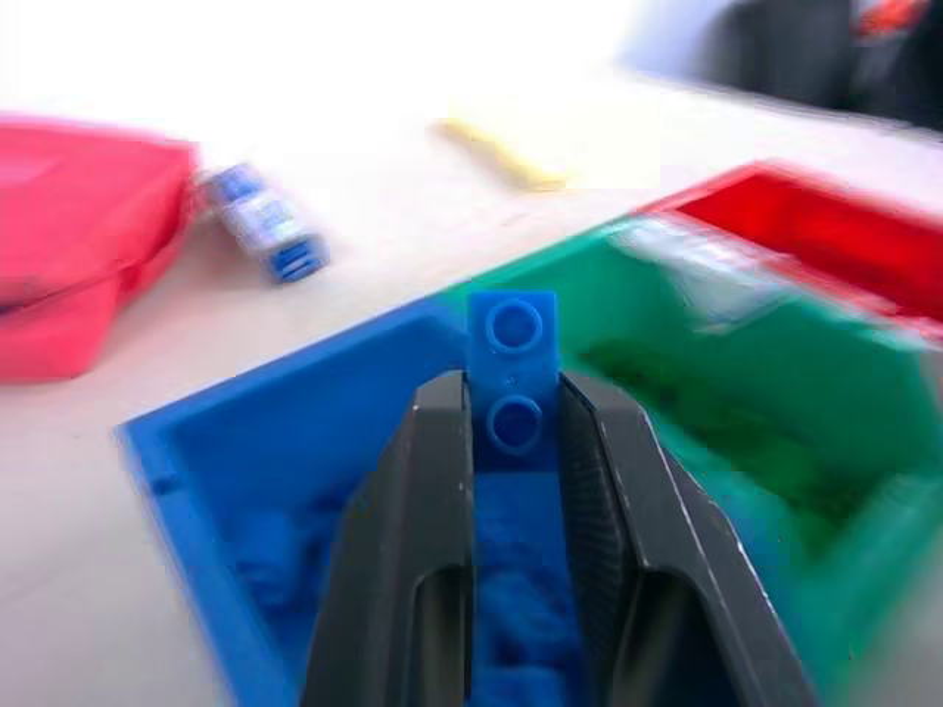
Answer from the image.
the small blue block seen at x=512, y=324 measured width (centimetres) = 1.4
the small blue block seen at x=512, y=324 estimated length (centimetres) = 2.8
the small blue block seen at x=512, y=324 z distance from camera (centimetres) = 9.5
